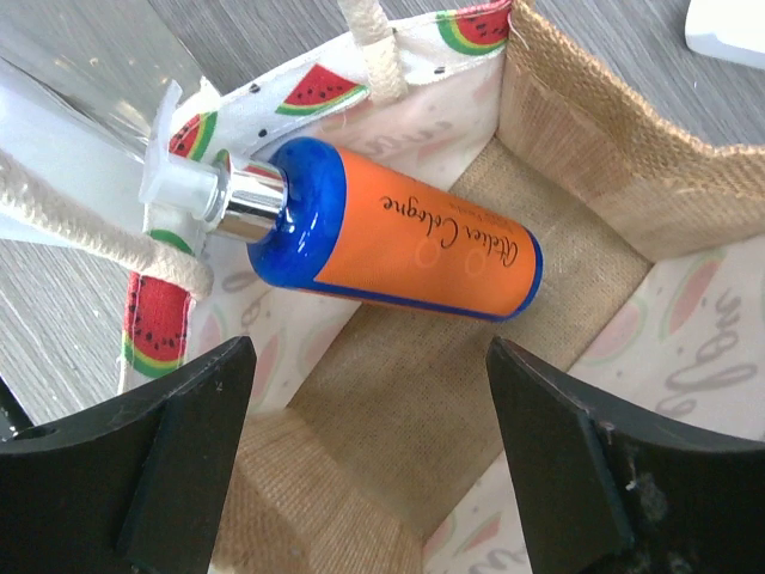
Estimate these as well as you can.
Q: If you want to line up with the orange bottle near (407, 245), is it a left or a right move?
A: right
Q: How far ahead of your fingertips is the orange bottle near (407, 245), counting only the way the gripper faces?
A: 4 centimeters
